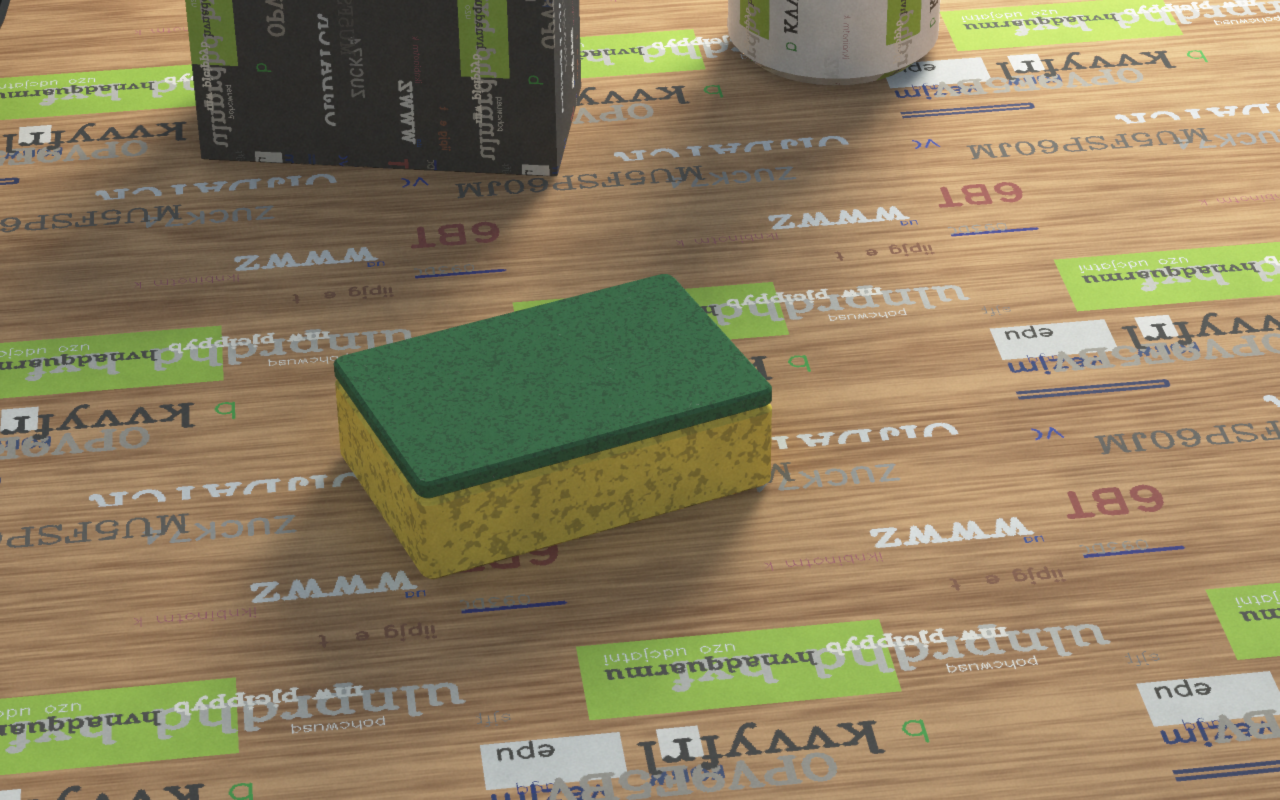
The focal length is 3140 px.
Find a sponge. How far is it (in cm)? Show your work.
Pixel: (552, 423)
Endpoints: (356, 476), (754, 367)
Size in pixels = sqrt((754 - 356)^2 + (476 - 367)^2) = 413 px
Actual size ≈ 12.3 cm
Depth = focal length * actual size / size in pixels = 3140 * 12.3 / 413 = 93.5 cm
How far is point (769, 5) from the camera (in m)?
1.137
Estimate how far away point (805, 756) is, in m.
0.843
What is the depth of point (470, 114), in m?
1.088
